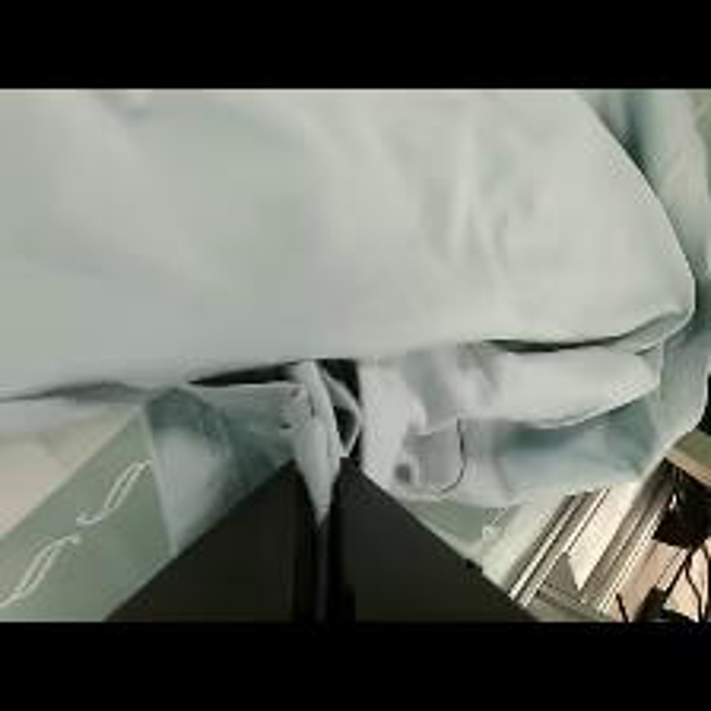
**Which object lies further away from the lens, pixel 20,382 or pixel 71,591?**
pixel 71,591

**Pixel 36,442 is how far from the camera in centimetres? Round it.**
23

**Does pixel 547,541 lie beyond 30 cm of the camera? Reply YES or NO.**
YES

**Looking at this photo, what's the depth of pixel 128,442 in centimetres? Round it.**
25

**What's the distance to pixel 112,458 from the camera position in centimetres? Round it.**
25

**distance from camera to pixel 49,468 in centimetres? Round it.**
23

